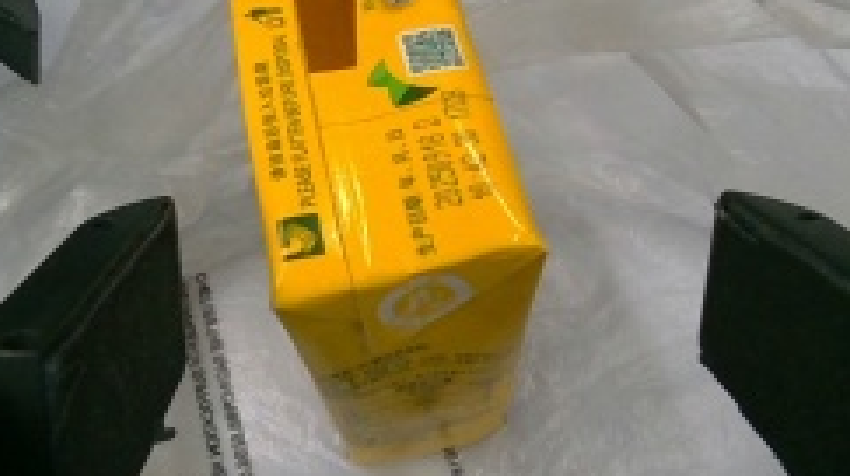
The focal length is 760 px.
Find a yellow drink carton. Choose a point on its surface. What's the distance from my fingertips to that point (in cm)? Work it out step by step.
Where the fingertips would meet: pixel (440, 234), depth ~ 11.2 cm
Yellow drink carton: pixel (404, 236), depth ~ 11.0 cm
Ahead = object depth - fingertip depth = 11.0 - 11.2 = -0.2 cm
Right of the fingertips ~ -0.5 cm
Down from the fingertips ~ 0.0 cm
Distance = sqrt(ahead**2 + right**2 + down**2) = sqrt((-0.2)**2 + (-0.5)**2 + 0.0**2) = 0.5 cm
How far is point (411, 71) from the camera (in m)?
0.124
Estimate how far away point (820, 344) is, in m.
0.076
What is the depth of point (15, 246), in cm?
18.7
